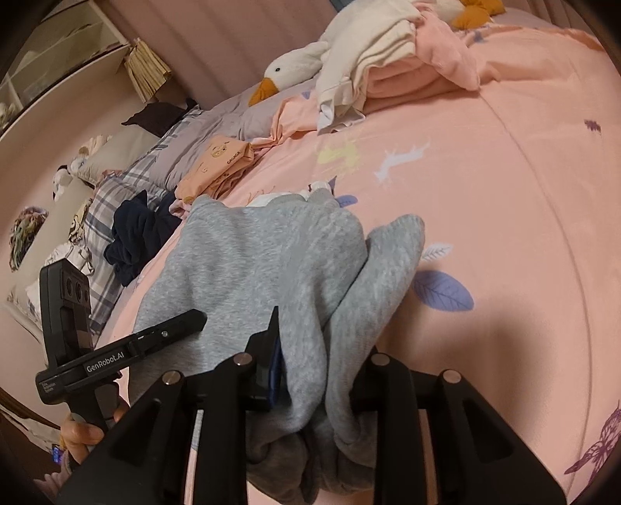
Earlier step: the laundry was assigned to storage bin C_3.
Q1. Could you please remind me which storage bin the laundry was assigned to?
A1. Storage bin C_3.

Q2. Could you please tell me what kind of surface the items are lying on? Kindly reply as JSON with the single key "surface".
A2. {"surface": "bed"}

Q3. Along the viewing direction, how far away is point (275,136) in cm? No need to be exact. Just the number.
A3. 46

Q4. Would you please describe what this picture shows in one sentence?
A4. A black gripper holds a bunched-up grey cloth item over a bed with pink patterned bedding, with other clothes and a white plush toy lying further back.

